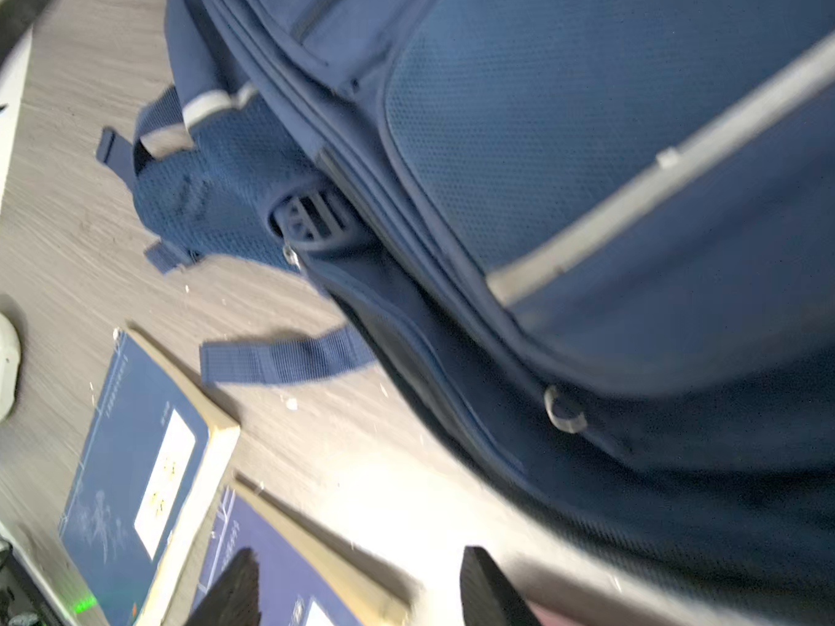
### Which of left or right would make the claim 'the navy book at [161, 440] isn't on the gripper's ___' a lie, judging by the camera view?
Left

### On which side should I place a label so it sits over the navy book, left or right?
Left

